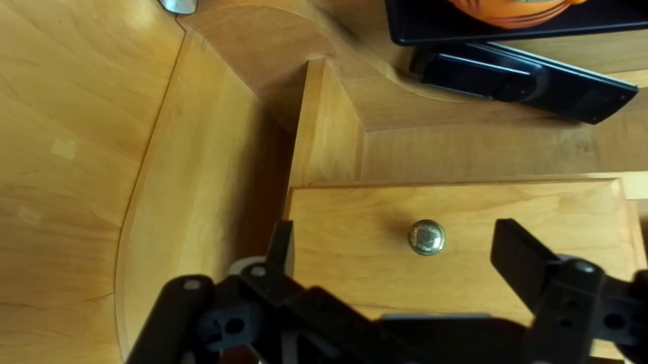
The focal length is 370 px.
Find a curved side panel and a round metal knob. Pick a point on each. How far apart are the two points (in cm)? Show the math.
Curved side panel: at (166, 212), depth ≈ 29.7 cm
Round metal knob: at (427, 238), depth ≈ 21.6 cm
Difference across the image ≈ 18.6 cm
Depth difference = 29.7 − 21.6 = 8.1 cm
Total distance = √(difference across the image² + depth difference²) = √(18.6² + 8.1²) = 20.3 cm
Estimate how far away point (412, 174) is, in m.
0.411
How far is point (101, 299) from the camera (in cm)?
25.2
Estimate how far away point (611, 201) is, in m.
0.201
